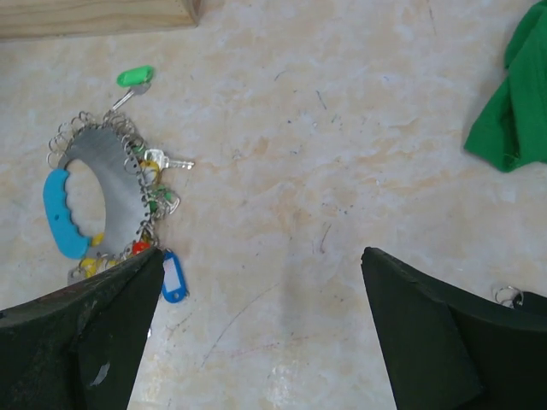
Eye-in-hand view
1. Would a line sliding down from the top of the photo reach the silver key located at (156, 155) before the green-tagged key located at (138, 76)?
No.
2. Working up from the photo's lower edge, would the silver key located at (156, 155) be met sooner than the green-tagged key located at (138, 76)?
Yes.
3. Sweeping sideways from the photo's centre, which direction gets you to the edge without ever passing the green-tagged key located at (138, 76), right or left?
Right.
